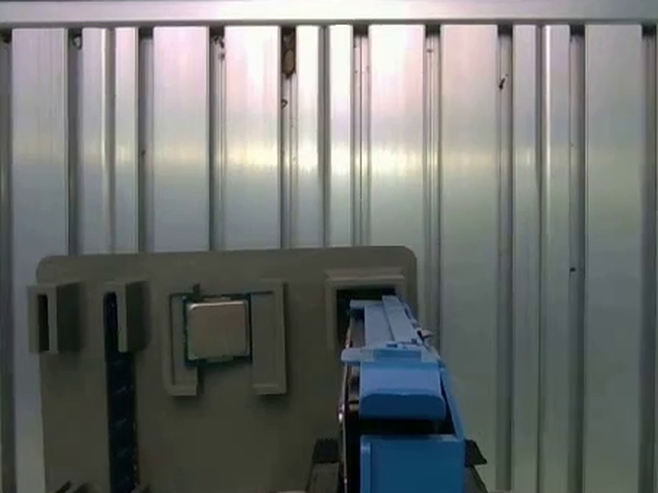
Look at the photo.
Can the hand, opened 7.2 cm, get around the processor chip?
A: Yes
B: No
A: Yes
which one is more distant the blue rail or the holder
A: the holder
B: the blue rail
A: the holder
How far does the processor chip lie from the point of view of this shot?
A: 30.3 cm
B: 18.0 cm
A: 30.3 cm
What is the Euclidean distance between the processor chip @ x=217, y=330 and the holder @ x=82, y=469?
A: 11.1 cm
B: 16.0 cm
A: 11.1 cm
